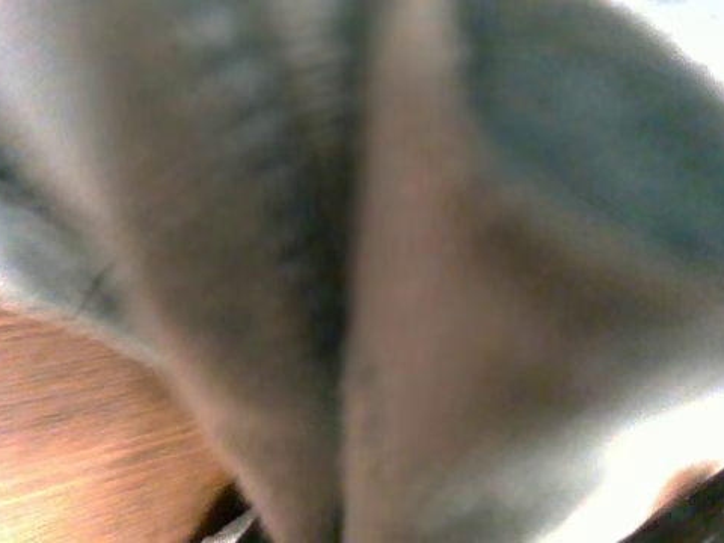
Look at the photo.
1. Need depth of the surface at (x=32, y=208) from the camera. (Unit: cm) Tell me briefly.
Its depth is about 6.1 cm.
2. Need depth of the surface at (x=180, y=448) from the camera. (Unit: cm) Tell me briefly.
Its depth is about 9.2 cm.
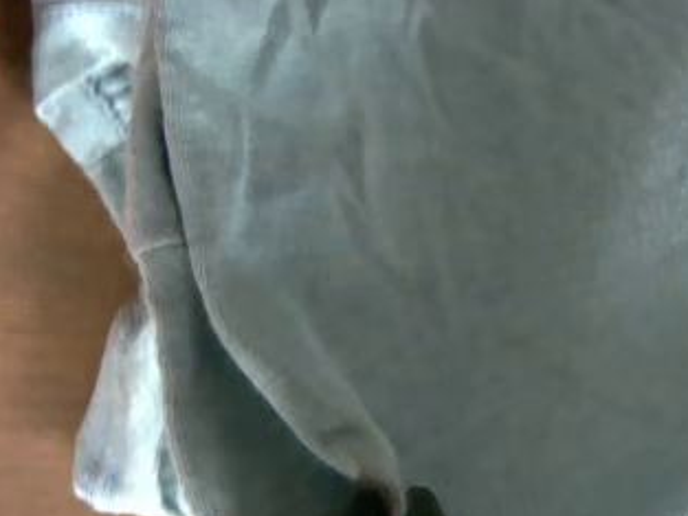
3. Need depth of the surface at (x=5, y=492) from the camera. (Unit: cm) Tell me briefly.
Its depth is about 20.6 cm.
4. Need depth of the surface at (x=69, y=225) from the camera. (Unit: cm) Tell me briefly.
Its depth is about 17.2 cm.
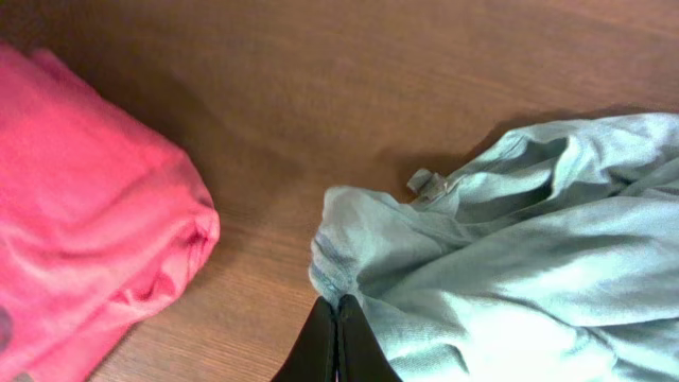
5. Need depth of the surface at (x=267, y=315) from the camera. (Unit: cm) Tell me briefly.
Its depth is about 24.2 cm.
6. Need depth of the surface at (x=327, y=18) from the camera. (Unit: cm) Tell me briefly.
Its depth is about 28.9 cm.
